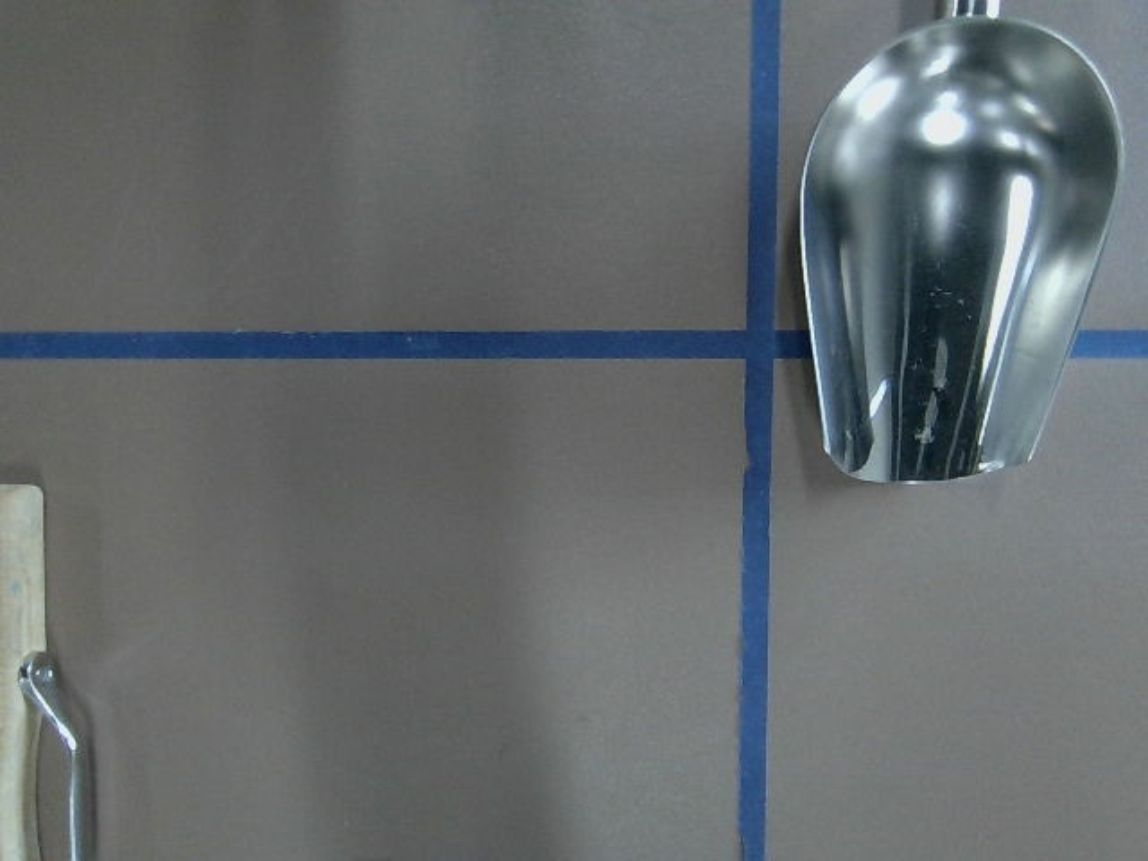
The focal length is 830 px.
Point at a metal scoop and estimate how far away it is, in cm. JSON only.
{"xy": [962, 165], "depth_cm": 25.9}
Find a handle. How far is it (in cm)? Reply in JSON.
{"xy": [42, 689], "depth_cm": 30.0}
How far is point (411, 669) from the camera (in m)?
0.307
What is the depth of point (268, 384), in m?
0.302
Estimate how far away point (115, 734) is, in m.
0.311
